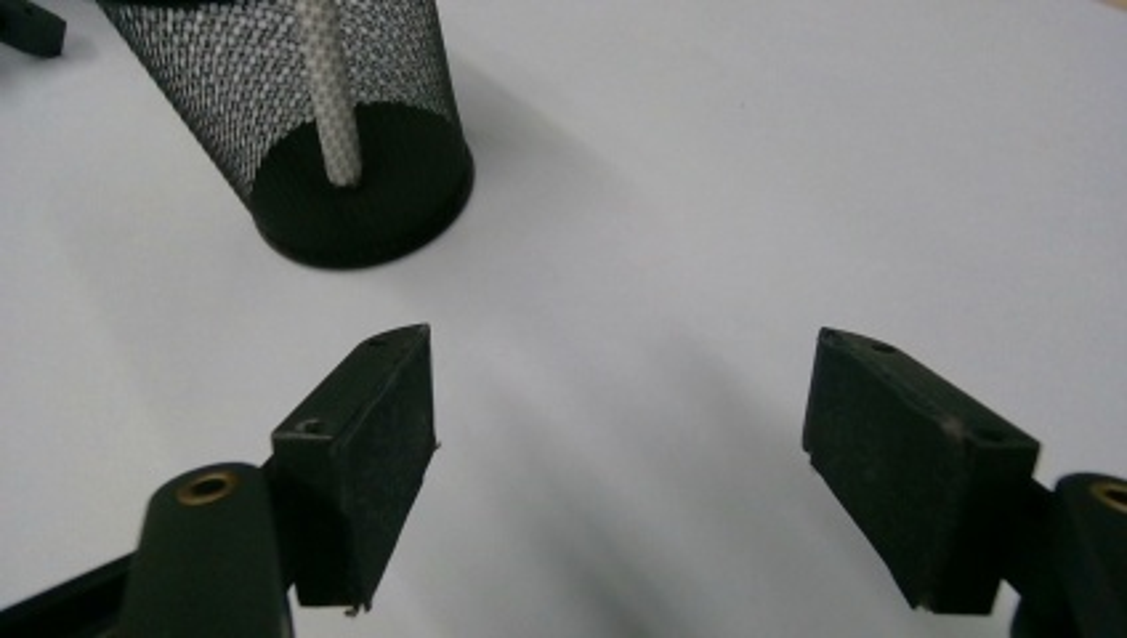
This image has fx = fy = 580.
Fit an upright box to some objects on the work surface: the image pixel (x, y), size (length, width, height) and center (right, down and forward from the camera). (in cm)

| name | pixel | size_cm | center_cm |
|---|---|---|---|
| black plastic part | [346, 469] | [5.0, 1.4, 8.2] | [-3.3, 3.4, 12.0] |
| black plastic part | [934, 479] | [5.1, 1.4, 7.9] | [6.0, 3.4, 11.9] |
| black plastic part | [418, 166] | [7.6, 4.8, 2.5] | [-6.8, -4.4, 20.2] |

